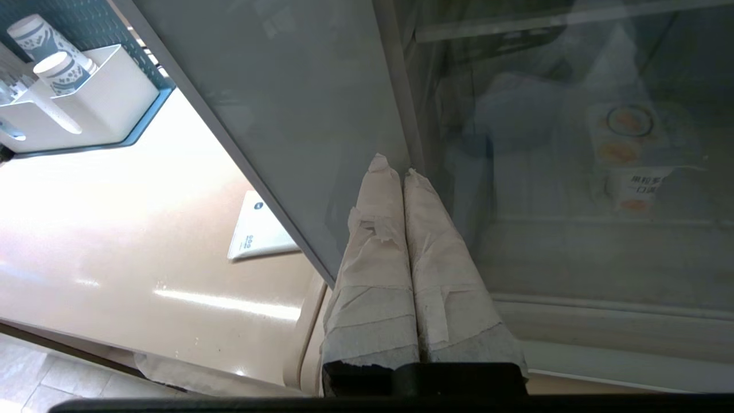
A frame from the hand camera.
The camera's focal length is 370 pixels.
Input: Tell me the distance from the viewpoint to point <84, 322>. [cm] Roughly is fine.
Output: That's 44 centimeters.
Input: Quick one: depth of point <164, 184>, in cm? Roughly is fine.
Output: It's roughly 56 centimeters from the lens.
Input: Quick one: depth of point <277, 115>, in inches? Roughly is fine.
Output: Roughly 6 inches.
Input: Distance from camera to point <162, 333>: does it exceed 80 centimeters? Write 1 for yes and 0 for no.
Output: 0
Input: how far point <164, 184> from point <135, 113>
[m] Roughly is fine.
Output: About 0.21 meters, straight-line.
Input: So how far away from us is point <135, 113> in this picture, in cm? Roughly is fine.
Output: The camera is 67 centimeters from point <135, 113>.
